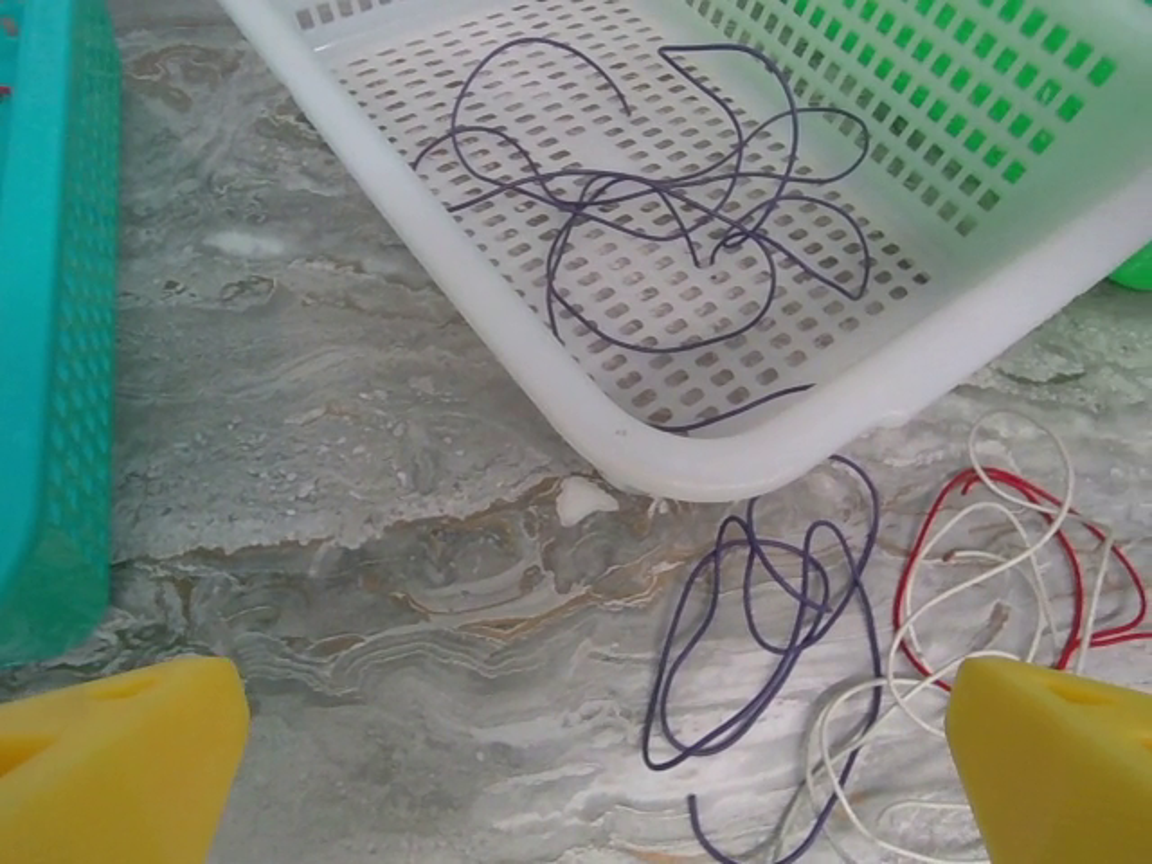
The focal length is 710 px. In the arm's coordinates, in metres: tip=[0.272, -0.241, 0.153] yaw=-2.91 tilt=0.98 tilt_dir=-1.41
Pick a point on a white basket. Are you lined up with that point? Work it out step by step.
White basket: pixel (981, 252)
Going straight down, the gripper lands at: (547, 780)
Gap right in the image ~ 0.178 m
Gap up in the image ~ 0.203 m
Image right, in the arm's axes = (cos(yaw), sin(yaw)) = (cos(-2.91), sin(-2.91)) = (-0.973, -0.230)
Image up, in the arm's axes = (-sin(yaw), cos(yaw)) = (0.230, -0.973)
Move = gap right * image right + gap up * image up = 0.178 * (-0.973, -0.230) + 0.203 * (0.230, -0.973) = (-0.127, -0.238) m
Goal = tip + move = (0.272, -0.241) + (-0.127, -0.238) = (0.145, -0.479) m
Length of the move = sqrt((-0.127)**2 + (-0.238)**2) = 0.270 m
Lined up (within 0.02 m)? 0.270 >= 0.02, so no
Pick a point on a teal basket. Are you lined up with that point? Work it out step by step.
Teal basket: pixel (58, 45)
Going straight down, the gripper lands at: (547, 780)
Gap right in the image ~ -0.141 m
Gap up in the image ~ 0.165 m
Image right, in the arm's axes = (cos(yaw), sin(yaw)) = (cos(-2.91), sin(-2.91)) = (-0.973, -0.230)
Image up, in the arm's axes = (-sin(yaw), cos(yaw)) = (0.230, -0.973)
Move = gap right * image right + gap up * image up = -0.141 * (-0.973, -0.230) + 0.165 * (0.230, -0.973) = (0.175, -0.128) m
Goal = tip + move = (0.272, -0.241) + (0.175, -0.128) = (0.447, -0.369) m
Length of the move = sqrt(0.175**2 + (-0.128)**2) = 0.217 m
Lined up (within 0.02 m)? 0.217 >= 0.02, so no
